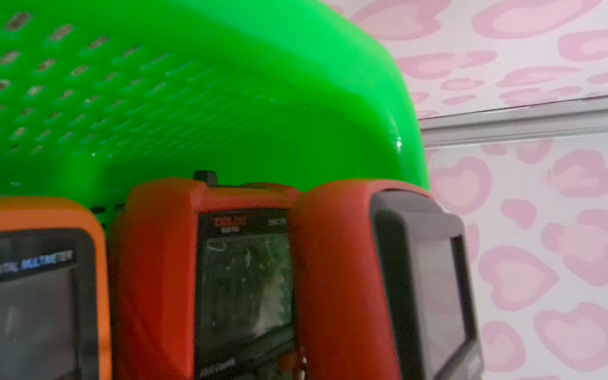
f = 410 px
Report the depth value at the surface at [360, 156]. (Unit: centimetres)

Roughly 16.5 centimetres

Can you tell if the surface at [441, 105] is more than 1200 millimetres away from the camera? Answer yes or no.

No

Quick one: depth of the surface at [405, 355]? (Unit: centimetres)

Roughly 10.3 centimetres

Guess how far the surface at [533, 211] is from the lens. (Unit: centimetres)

Roughly 57.0 centimetres

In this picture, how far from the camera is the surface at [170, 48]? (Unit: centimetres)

Roughly 8.7 centimetres

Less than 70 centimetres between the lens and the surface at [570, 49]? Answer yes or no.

Yes

